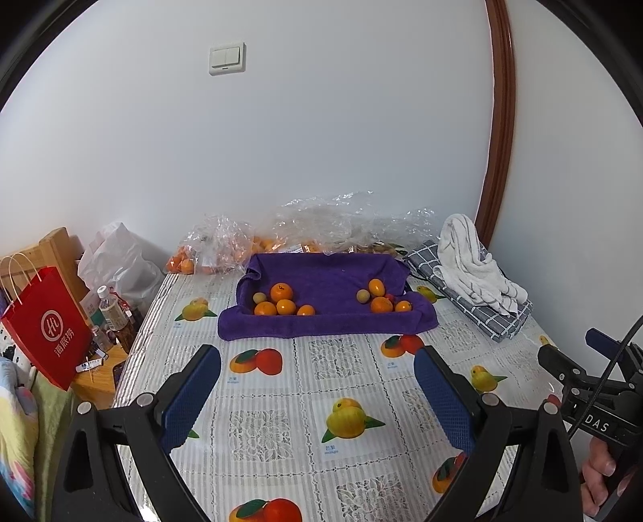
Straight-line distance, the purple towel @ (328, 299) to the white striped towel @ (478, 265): 34 cm.
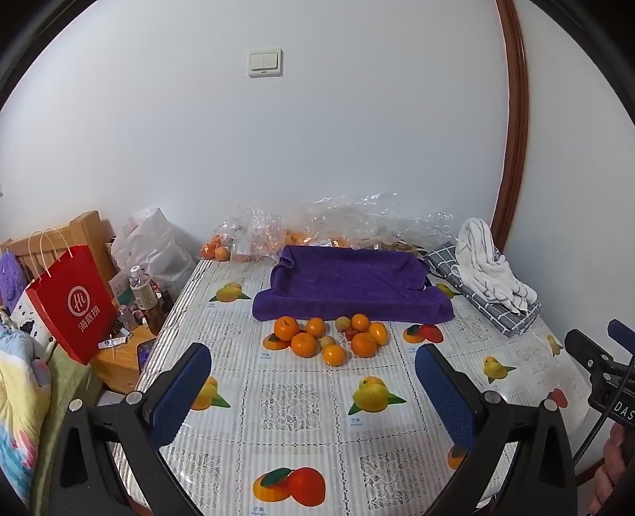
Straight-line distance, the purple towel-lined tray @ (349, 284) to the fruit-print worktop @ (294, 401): 30 cm.
